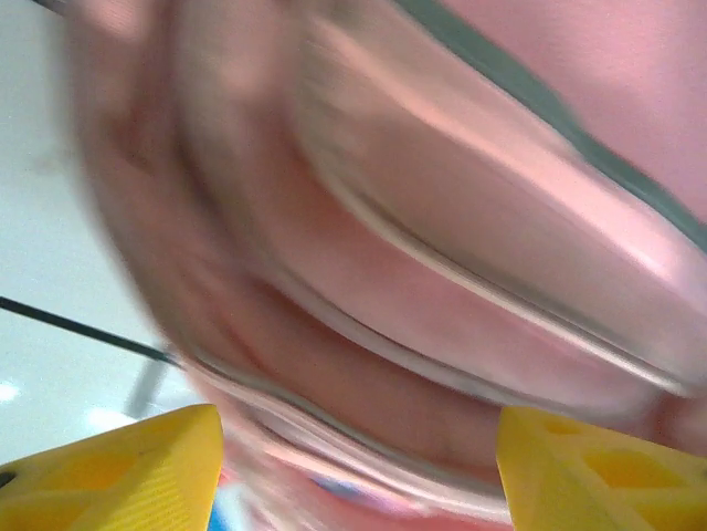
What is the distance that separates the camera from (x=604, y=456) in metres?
0.072

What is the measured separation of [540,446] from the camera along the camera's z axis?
0.075m

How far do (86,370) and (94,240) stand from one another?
4.9cm

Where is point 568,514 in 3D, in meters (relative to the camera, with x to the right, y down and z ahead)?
(0.033, 0.038, 0.066)

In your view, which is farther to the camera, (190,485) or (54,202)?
(54,202)

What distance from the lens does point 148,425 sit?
8.0cm

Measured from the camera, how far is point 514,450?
0.087m

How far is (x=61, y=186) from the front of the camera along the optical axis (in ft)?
0.499

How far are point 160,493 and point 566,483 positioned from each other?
0.203ft

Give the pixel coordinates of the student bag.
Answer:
(442, 266)

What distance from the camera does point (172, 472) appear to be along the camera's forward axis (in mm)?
70

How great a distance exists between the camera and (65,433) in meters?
0.162

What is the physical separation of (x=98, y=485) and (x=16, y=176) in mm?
125

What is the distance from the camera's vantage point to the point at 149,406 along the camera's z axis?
170 mm

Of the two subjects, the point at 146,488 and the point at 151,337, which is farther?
the point at 151,337

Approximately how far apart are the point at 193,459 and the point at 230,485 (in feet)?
0.373

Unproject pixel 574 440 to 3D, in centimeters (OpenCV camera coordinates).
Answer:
(3.9, 3.0, 7.5)
